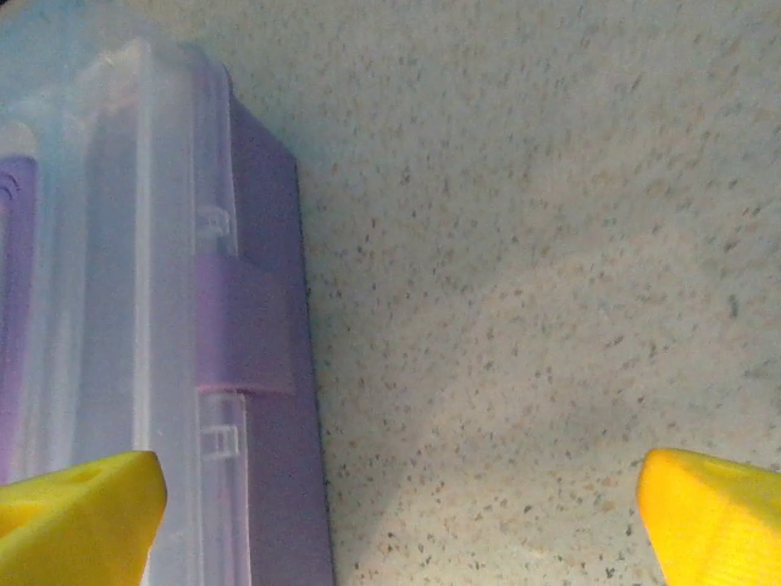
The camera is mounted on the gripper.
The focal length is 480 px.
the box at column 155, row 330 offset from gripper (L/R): Left by 7.9 cm.
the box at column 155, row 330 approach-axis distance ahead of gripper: 6.7 cm.
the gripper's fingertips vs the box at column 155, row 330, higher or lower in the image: Lower.
